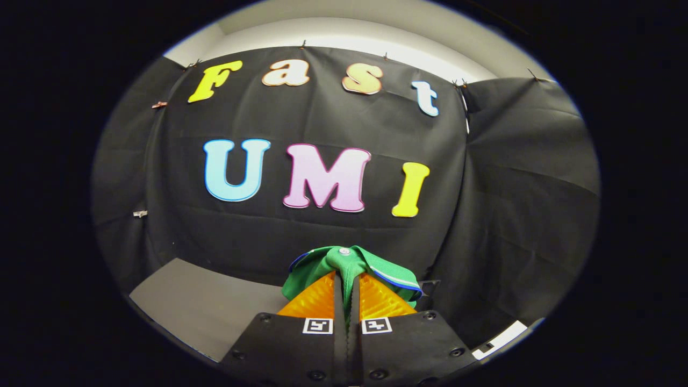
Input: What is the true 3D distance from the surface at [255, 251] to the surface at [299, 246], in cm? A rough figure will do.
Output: About 22 cm apart.
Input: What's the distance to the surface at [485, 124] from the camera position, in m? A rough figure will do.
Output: Looks like 0.70 m.
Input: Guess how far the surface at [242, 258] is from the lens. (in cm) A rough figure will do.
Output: The surface at [242, 258] sits about 71 cm away.
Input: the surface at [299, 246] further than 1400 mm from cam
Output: no
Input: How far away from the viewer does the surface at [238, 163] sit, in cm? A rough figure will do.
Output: Somewhere near 63 cm.
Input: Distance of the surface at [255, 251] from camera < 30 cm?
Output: no
